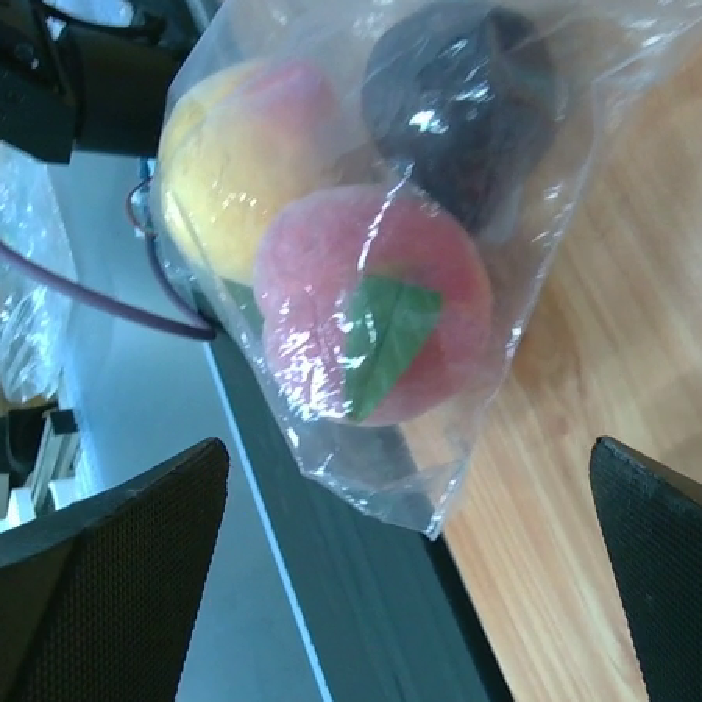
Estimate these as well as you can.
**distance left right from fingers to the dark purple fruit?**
2.3 cm to the right

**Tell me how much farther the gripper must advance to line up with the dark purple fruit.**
Approx. 9.4 cm

